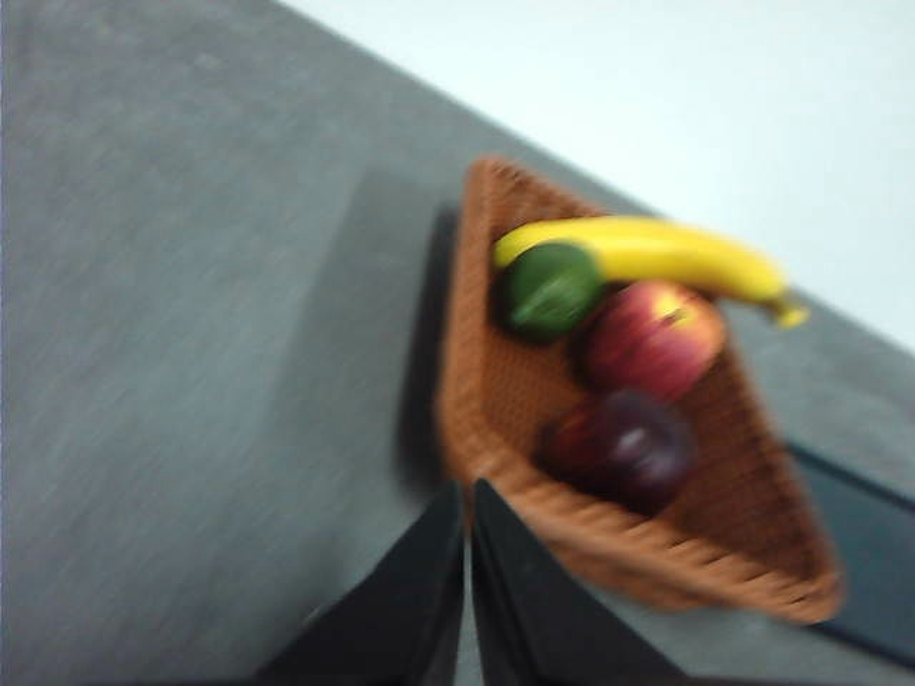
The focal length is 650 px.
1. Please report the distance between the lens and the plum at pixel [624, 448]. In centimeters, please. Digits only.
28.1
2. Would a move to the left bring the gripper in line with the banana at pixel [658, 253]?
No.
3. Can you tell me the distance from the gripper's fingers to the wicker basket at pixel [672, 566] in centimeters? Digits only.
14.9
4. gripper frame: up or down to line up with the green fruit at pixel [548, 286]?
down
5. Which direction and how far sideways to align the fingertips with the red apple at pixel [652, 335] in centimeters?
9.8 to the right
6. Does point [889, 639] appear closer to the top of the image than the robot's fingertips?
No.
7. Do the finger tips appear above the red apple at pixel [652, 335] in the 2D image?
No.
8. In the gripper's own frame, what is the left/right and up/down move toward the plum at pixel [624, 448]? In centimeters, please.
6.6 to the right and 7.0 down
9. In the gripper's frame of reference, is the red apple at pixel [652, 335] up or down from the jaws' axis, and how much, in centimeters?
4.7 down
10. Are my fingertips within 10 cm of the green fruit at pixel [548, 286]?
No.
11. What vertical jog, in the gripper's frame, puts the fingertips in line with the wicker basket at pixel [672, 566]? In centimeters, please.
9.1 down
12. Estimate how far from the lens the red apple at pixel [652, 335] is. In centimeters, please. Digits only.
34.8
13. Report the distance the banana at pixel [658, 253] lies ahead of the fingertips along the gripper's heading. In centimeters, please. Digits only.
31.7
